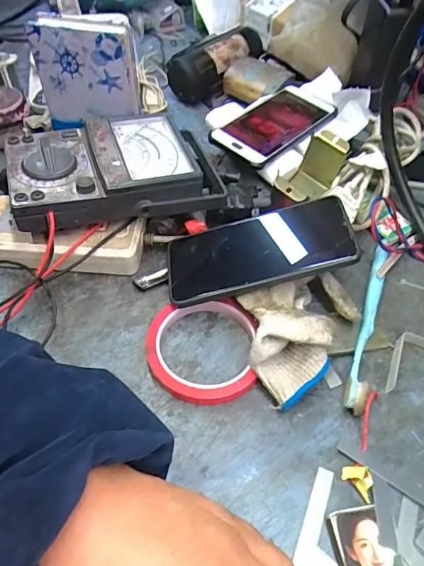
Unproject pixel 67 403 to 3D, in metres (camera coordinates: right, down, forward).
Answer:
(-0.075, 0.063, 0.234)

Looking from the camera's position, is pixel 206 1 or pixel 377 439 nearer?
pixel 377 439

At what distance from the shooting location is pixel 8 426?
0.22 m

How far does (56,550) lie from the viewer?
19.7 cm

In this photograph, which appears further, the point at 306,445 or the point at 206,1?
the point at 206,1

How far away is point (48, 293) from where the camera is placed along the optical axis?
0.40 metres

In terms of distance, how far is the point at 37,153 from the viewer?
1.350ft

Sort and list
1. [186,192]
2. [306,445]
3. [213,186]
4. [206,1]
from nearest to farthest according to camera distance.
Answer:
[306,445], [186,192], [213,186], [206,1]

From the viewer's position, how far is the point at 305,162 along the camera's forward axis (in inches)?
19.33

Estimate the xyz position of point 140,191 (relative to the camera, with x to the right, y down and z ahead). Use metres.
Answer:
(-0.063, -0.081, 0.397)

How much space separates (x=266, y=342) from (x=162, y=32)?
60.6cm

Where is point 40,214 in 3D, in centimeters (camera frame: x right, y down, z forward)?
(-14.5, -5.8, 38.0)

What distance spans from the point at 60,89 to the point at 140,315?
256mm

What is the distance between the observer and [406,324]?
1.316 ft

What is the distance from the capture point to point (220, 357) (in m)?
0.38

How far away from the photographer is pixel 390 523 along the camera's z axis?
0.30 metres

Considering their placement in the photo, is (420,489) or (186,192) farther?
(186,192)

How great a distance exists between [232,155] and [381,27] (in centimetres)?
22.5

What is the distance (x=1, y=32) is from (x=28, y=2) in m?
0.10

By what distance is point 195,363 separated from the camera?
1.233ft

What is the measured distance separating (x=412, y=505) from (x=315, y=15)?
0.55m

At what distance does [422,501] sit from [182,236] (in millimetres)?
290

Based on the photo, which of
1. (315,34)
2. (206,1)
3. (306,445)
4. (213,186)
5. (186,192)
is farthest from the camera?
(206,1)
